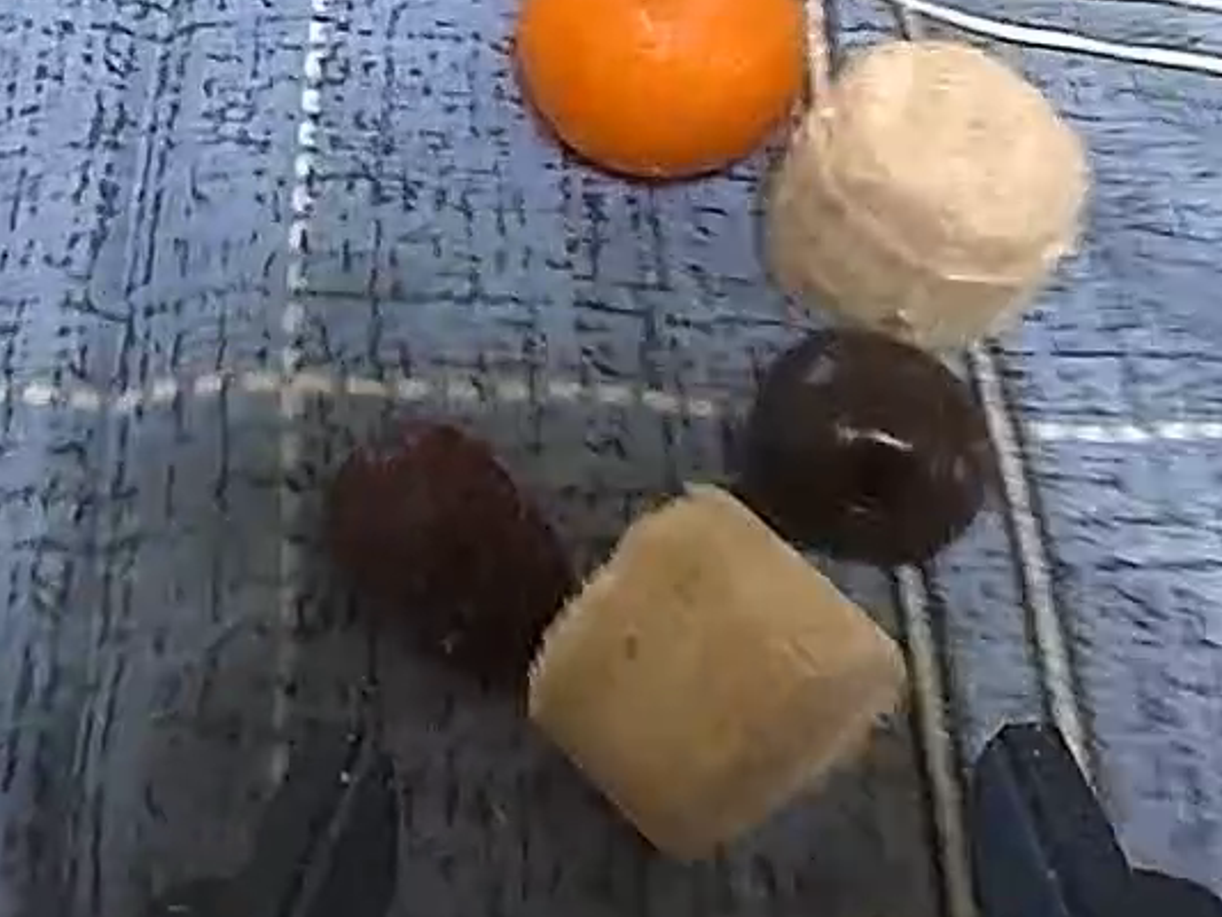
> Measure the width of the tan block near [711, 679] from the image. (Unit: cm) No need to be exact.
3 cm.
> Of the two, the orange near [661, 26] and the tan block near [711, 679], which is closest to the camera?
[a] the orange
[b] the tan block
[b]
